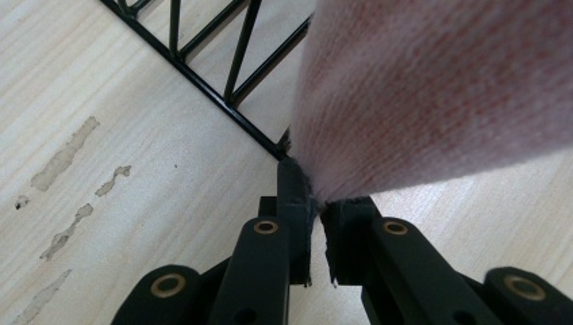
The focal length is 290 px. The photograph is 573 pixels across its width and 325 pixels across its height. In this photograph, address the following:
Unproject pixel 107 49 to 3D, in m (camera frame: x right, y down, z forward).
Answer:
(-0.083, -0.053, 0.136)

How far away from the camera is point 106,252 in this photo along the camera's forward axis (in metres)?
0.124

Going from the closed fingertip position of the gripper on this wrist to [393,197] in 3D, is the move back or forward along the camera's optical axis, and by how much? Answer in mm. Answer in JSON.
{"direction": "forward", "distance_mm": 22}

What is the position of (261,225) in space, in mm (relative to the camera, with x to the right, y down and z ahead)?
(-6, 16, 75)

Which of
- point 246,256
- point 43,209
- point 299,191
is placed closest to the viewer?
point 246,256

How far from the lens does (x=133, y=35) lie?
0.137 metres

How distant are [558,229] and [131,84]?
209 mm

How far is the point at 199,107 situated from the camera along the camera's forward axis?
0.441 feet

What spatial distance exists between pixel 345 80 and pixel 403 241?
0.039 metres

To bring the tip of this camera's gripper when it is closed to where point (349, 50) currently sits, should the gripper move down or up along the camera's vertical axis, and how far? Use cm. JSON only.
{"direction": "up", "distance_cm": 2.9}

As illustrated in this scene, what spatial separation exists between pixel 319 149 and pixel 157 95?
0.303 ft

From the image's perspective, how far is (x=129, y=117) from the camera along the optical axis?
0.434 ft

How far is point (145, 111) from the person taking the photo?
0.436ft

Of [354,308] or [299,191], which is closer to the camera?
[299,191]

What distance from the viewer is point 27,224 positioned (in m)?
0.124

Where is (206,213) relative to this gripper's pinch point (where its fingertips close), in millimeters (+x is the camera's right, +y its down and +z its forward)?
(-45, 16, 16)

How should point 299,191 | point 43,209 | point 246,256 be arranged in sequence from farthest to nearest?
point 43,209 → point 299,191 → point 246,256

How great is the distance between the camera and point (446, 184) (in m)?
0.136

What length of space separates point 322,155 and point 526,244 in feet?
0.401

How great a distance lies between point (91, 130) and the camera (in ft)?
0.428

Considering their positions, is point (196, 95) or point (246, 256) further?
point (196, 95)

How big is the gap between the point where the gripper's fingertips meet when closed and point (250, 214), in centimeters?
3.5

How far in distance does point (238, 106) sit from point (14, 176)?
0.102 metres

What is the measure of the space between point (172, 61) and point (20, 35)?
71mm

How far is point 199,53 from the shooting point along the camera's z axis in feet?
0.453

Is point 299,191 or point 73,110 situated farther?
point 73,110

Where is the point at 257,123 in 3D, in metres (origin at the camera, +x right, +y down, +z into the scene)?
(-0.013, -0.017, 0.135)
